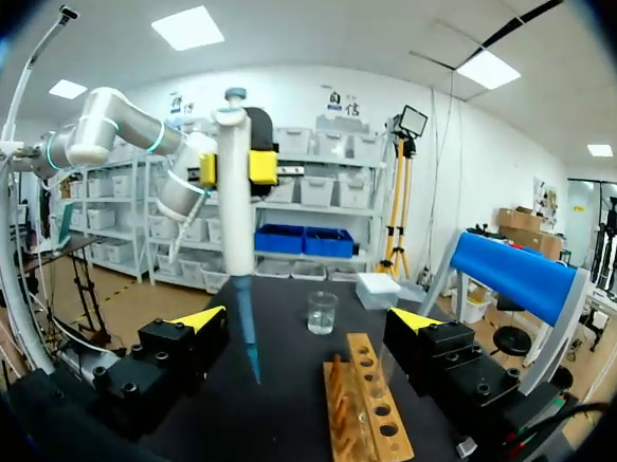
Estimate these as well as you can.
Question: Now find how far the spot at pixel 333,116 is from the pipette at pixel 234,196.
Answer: 2.45 meters

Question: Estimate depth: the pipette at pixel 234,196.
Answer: 0.15 meters

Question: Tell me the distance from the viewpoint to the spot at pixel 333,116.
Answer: 2.24 meters

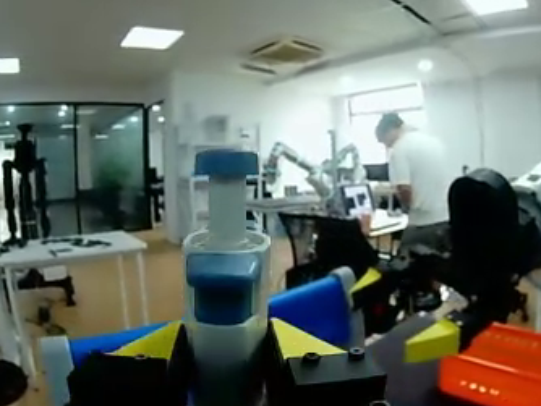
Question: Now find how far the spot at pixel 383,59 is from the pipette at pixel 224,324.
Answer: 4.60 meters

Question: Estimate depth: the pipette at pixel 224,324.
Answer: 0.09 meters

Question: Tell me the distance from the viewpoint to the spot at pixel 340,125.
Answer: 6.39 meters

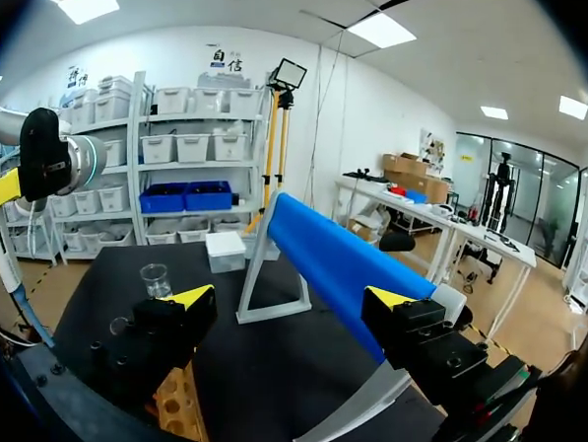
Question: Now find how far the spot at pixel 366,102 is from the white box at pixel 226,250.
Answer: 3.07 meters

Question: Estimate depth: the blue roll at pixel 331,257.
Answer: 0.19 meters

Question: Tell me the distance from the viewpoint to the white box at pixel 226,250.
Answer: 0.55 meters

